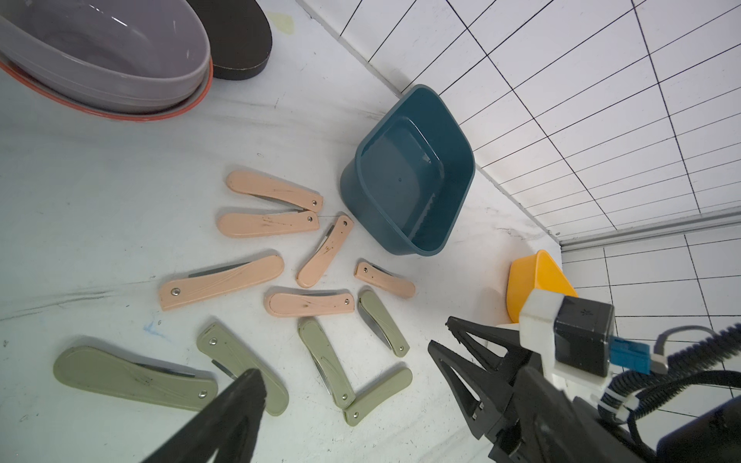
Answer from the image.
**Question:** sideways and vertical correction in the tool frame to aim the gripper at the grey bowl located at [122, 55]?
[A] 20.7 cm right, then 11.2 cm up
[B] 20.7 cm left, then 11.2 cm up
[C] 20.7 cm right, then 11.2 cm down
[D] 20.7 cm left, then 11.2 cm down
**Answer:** B

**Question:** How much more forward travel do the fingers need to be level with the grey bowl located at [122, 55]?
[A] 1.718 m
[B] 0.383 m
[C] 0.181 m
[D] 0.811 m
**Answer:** C

